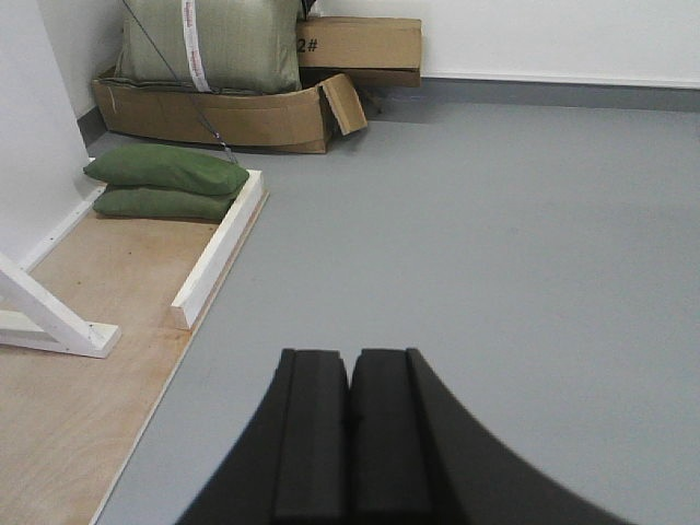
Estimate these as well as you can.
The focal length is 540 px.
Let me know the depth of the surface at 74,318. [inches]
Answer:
~48.6 in
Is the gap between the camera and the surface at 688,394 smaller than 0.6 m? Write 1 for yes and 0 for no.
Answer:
0
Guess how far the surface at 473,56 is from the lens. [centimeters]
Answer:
~228.8 cm
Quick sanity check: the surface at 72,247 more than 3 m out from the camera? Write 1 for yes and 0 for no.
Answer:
0
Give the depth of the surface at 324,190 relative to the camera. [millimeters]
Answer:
~1860 mm
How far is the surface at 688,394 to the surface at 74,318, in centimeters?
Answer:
~135.9 cm
